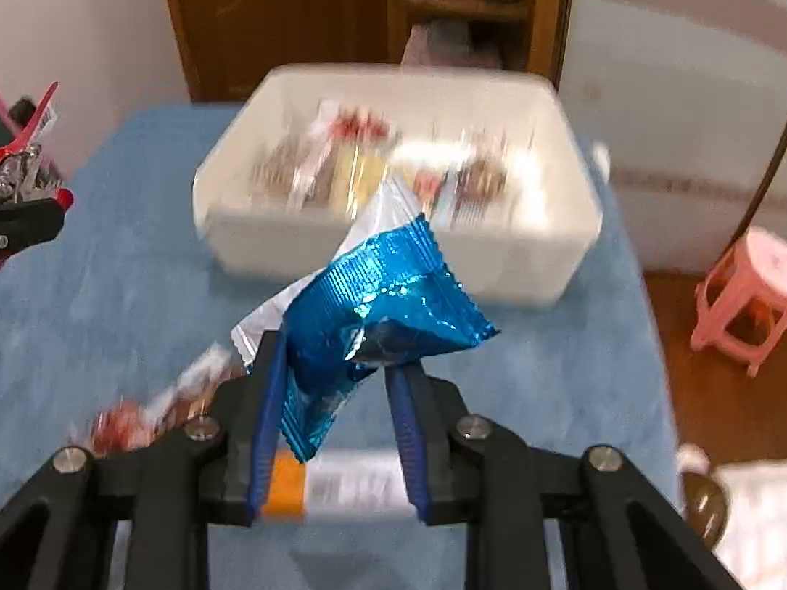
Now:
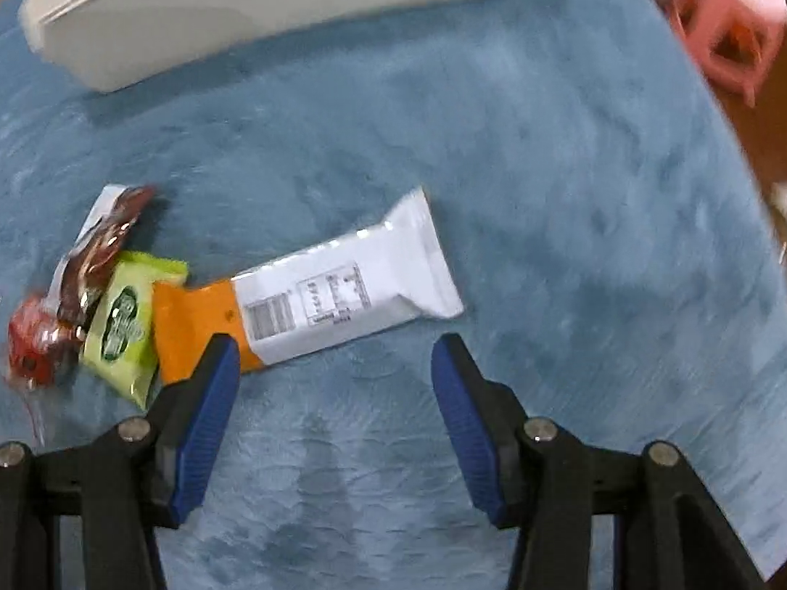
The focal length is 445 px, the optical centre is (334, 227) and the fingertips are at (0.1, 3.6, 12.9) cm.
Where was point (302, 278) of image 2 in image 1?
[352, 475]
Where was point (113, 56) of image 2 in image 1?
[251, 255]
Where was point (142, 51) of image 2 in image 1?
[274, 263]
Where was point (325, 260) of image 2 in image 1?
[370, 465]
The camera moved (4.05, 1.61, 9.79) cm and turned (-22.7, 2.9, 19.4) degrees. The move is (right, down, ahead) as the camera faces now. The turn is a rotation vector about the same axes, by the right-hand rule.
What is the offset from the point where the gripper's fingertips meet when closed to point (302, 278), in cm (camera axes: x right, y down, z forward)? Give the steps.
Match in image 1: (352, 475)
Lens distortion: too large to triangulate
Depth by eye: about 16.7 cm
Right of the camera = (x - centre x) * depth / focal length = (302 - 334) * 16.7 / 445 = -1.2 cm
Down from the camera = (y - centre y) * depth / focal length = (278 - 227) * 16.7 / 445 = 1.9 cm
Offset = (right, down, depth) - fingertips = (-1.2, 1.9, 16.7) - (0.1, 3.6, 12.9) = (-1.3, -1.7, 3.8) cm
Would the fingertips close on that exact spot? no
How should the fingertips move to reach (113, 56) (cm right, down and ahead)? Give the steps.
Match in image 1: (251, 255)
Lens distortion: too large to triangulate
Depth by eye: about 23.3 cm
Right of the camera: about -13.5 cm
Down from the camera: about -10.5 cm
Offset = (right, down, depth) - fingertips = (-13.5, -10.5, 23.3) - (0.1, 3.6, 12.9) = (-13.6, -14.1, 10.4) cm
Would the fingertips close on that exact spot? no
